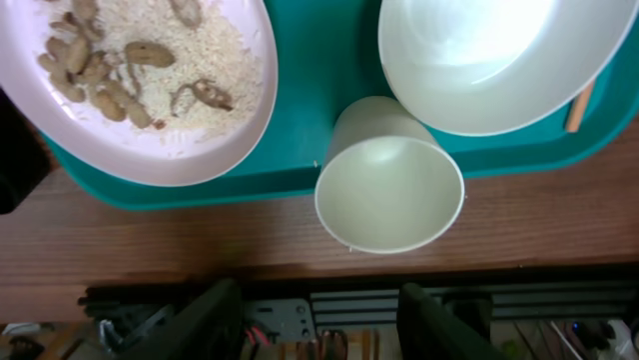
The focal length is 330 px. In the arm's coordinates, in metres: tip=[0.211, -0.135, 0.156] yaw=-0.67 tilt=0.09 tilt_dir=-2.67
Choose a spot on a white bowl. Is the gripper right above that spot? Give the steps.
White bowl: at (489, 60)
Where the gripper would land: (325, 164)
Error right in the picture ≈ 0.103 m
Error up in the picture ≈ 0.039 m
Picture right, in the arm's axes = (cos(yaw), sin(yaw)) = (cos(-0.67), sin(-0.67)) = (0.784, -0.621)
Picture up, in the arm's axes = (-sin(yaw), cos(yaw)) = (0.621, 0.784)
Move = error right * picture right + error up * picture up = 0.103 * (0.784, -0.621) + 0.039 * (0.621, 0.784) = (0.105, -0.033) m
Target = tip + move = (0.211, -0.135) + (0.105, -0.033) = (0.316, -0.168) m
Distance to move = sqrt(0.105^2 + (-0.033)^2) = 0.110 m
Lined up (within 0.02 m)? 0.110 >= 0.02, so no
